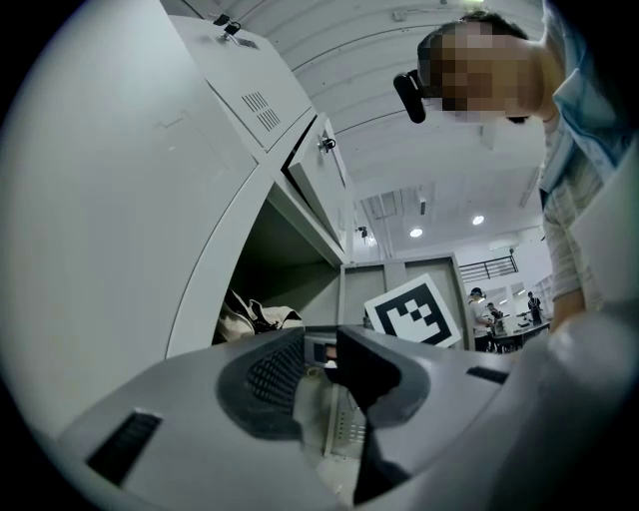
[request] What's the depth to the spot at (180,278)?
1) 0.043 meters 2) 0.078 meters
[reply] 2
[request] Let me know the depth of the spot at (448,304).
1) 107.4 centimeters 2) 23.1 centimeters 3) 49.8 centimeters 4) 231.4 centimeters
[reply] 2
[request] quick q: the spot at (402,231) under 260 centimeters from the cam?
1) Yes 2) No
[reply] 2
